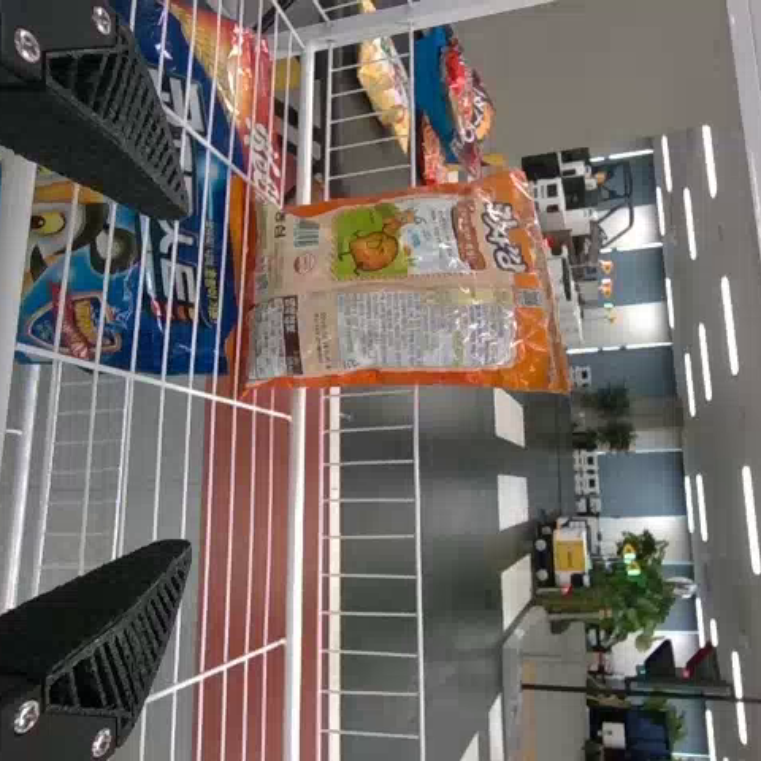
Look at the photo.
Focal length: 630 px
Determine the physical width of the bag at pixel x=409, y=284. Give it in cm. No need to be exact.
14 centimeters.
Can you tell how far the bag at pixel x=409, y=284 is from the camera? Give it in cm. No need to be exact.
41 centimeters.
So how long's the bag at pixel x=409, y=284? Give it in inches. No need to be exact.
8 inches.
